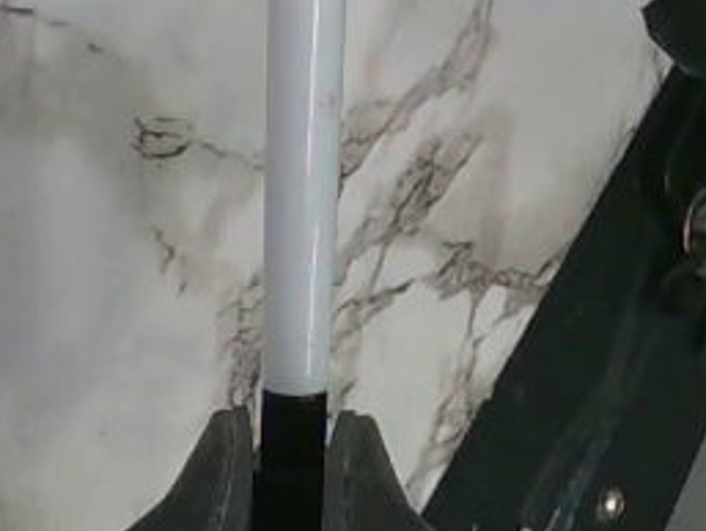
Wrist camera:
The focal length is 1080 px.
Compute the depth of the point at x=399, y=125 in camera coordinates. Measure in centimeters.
25.3 cm
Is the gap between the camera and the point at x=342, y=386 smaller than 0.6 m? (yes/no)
yes
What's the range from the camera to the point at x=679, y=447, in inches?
14.9 in
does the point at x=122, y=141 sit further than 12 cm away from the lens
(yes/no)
yes
